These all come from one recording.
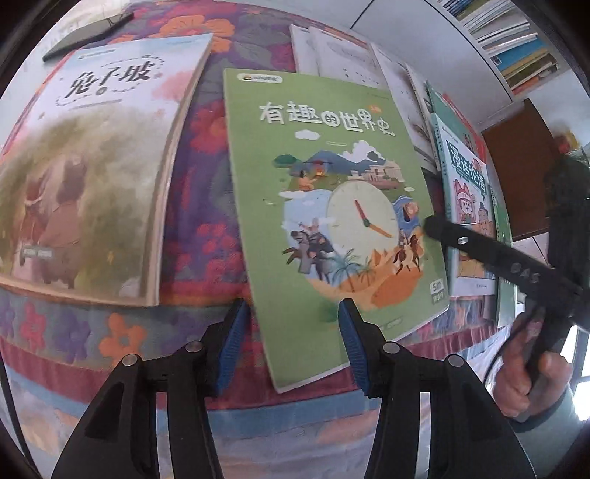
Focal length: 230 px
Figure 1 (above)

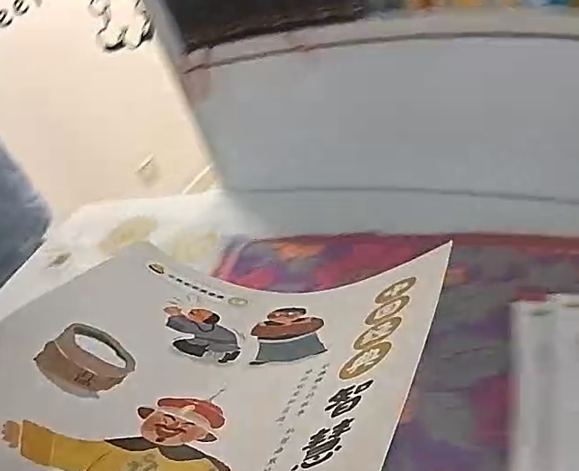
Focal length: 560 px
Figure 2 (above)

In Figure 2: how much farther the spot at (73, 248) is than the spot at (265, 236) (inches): 5.0
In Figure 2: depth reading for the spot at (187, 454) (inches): 5.8
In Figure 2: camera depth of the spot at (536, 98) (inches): 18.7
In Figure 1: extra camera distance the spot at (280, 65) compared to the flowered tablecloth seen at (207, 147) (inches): 1.6
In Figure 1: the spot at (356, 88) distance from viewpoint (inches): 6.6
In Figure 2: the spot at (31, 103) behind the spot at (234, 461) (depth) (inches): 60.0
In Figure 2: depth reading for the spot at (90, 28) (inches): 73.4
